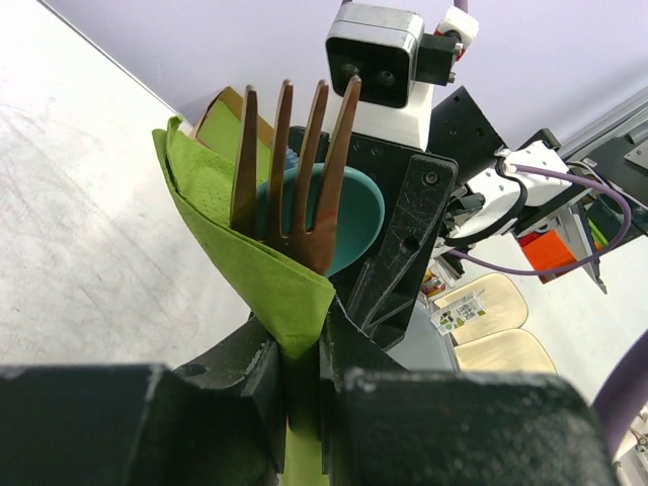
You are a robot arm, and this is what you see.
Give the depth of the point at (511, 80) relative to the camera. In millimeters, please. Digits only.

638

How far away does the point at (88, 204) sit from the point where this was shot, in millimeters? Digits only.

396

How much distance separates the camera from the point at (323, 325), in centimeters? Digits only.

10.1

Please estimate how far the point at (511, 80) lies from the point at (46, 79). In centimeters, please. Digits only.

65.3

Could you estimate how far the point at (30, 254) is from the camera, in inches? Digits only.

12.7

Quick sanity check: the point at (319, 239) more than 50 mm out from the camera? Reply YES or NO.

YES

